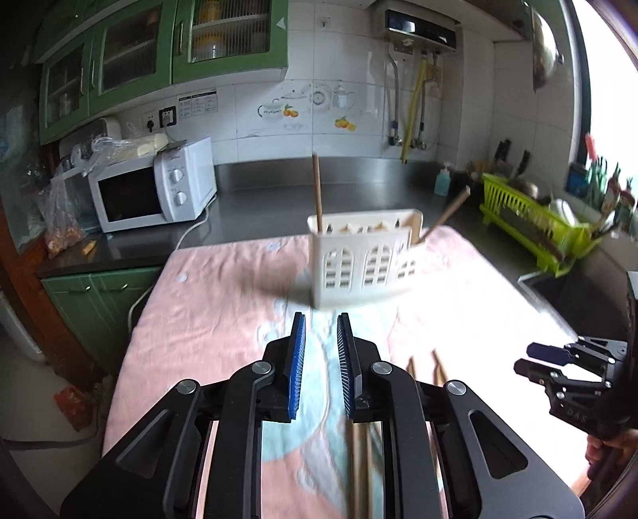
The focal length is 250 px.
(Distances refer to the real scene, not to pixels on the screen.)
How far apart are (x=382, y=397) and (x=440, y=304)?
1.329 feet

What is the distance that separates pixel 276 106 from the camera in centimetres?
88.8

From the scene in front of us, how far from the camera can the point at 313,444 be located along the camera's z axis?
221 millimetres

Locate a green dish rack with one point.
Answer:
(534, 224)

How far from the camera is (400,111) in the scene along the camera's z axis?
96.9cm

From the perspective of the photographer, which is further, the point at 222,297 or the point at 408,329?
the point at 222,297

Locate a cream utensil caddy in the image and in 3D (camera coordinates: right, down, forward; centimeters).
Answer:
[361,258], at (5.9, 0.0, 36.0)

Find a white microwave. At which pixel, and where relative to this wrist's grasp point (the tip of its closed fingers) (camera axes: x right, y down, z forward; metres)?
[154, 192], offset (-0.538, -0.247, 0.509)

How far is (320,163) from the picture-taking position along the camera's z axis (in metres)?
1.046

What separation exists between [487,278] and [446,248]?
0.143 metres

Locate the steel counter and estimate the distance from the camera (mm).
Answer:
(359,188), 1041 mm

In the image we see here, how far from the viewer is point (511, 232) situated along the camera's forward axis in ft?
2.124

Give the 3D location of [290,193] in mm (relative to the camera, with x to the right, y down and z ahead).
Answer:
(-126, -259, 966)

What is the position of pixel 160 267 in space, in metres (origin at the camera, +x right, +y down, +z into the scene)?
(-0.456, 0.027, 0.593)

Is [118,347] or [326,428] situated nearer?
[326,428]

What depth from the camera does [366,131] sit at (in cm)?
101.5

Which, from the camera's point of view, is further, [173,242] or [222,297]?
[173,242]

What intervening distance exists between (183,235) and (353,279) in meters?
0.501

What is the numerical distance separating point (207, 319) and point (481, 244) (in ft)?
2.475

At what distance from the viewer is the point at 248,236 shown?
0.642 m

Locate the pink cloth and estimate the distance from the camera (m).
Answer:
[207,304], 0.408 m

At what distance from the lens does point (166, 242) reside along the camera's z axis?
632 millimetres
